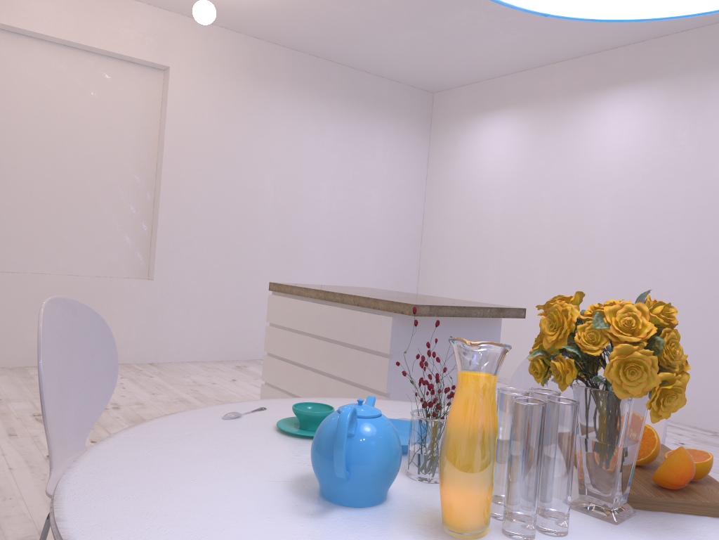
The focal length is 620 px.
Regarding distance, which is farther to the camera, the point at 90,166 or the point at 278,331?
the point at 90,166

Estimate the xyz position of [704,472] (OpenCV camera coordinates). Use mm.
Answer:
(584, 342, 1054)

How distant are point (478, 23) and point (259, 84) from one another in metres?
2.02

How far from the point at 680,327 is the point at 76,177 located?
4771 millimetres

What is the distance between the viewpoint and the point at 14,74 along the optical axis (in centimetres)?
464

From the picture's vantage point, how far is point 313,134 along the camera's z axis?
6042 mm

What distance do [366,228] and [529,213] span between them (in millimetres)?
1663

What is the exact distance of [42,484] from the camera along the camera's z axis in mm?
2488

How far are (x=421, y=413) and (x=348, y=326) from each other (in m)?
1.61

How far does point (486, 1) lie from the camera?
4.49m

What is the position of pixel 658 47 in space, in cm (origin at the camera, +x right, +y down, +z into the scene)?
(234, -174, 487)

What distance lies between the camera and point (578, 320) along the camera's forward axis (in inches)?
38.2

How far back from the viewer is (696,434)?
13.9ft

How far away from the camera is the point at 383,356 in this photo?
2.52 metres

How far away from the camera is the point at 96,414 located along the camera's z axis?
165 cm

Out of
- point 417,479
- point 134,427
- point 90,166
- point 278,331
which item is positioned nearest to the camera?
point 417,479

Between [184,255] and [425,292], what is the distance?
272cm

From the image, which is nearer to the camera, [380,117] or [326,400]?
[326,400]

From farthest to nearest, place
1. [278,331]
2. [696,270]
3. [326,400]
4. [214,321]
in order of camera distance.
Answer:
[214,321] > [696,270] > [278,331] > [326,400]

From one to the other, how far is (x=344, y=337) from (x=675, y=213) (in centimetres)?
322

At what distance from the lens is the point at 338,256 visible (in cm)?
630

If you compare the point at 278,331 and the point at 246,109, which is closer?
the point at 278,331

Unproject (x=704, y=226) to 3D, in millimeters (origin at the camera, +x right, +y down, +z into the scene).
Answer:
(2503, -313, 4515)
